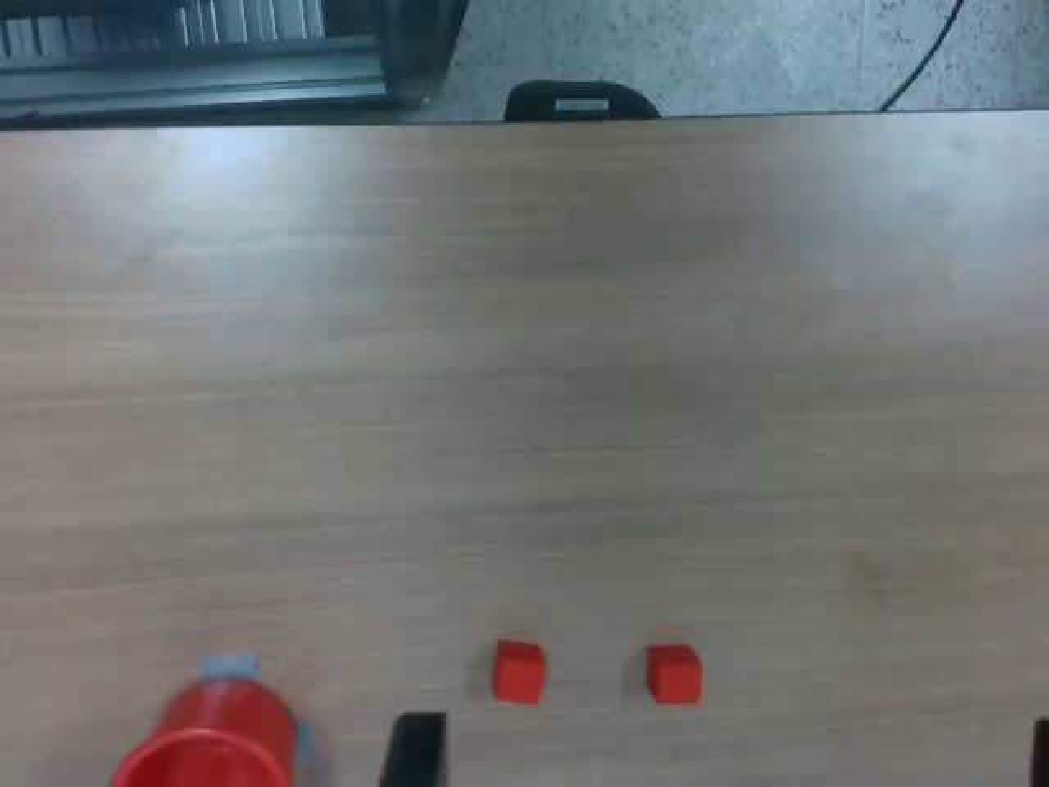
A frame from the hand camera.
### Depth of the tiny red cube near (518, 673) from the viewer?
It's about 57.1 centimeters away.

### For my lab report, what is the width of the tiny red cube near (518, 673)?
I'd estimate 3.0 centimeters.

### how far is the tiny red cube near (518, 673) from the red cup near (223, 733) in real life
Approximately 16.1 centimeters.

